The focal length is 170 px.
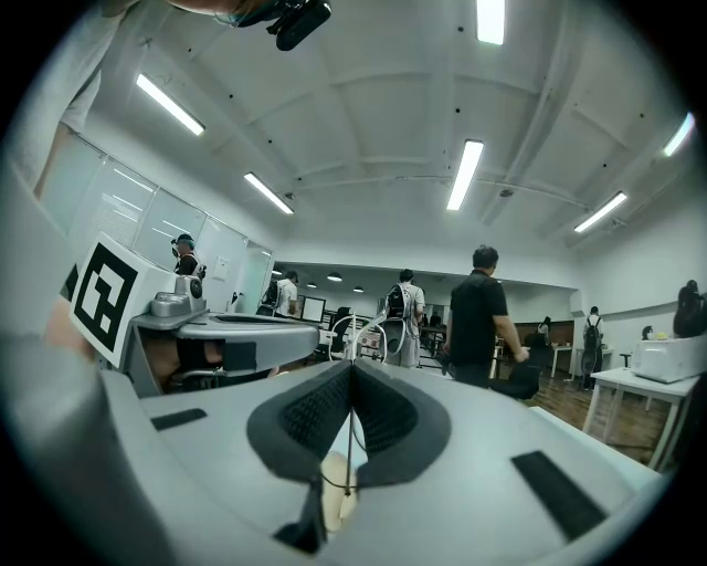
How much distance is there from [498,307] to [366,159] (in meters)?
2.968

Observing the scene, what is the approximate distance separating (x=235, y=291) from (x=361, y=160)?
3.906 metres

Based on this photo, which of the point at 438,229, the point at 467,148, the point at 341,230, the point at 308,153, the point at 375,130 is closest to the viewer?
the point at 467,148

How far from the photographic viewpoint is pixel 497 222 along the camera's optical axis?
2.957 metres

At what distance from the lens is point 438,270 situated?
10.530 ft

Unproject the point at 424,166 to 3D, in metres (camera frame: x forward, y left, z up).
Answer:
(2.426, -1.243, 1.977)

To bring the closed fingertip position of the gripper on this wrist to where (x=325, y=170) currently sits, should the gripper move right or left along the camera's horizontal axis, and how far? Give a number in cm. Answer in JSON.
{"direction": "left", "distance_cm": 54.4}

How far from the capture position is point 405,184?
2.928m

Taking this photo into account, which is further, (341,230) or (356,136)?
(341,230)

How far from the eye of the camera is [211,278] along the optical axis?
9.100ft

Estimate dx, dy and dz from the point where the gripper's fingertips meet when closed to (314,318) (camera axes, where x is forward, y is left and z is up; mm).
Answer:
(2818, 688, -638)

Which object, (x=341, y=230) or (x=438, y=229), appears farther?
(x=341, y=230)

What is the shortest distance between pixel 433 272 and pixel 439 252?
45.7 centimetres

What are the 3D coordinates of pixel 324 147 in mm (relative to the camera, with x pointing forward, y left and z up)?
(2435, 497, 2319)

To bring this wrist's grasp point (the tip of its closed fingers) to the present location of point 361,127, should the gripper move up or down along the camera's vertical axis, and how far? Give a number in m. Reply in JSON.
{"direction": "up", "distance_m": 2.361}

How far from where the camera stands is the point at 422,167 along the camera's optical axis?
246.2 centimetres

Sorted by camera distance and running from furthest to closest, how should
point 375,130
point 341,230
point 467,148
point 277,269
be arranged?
1. point 277,269
2. point 341,230
3. point 375,130
4. point 467,148

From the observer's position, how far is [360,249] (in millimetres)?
3802

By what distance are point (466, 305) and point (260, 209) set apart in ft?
14.995

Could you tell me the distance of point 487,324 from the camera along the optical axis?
3.133 feet

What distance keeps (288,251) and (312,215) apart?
3.974ft

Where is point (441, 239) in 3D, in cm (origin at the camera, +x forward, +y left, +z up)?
(330.6, -191.2, 89.4)

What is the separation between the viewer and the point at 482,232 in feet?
10.018

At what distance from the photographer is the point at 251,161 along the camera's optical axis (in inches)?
102.37

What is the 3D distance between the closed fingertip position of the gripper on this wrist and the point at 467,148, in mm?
2116

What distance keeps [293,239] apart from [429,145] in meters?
3.887
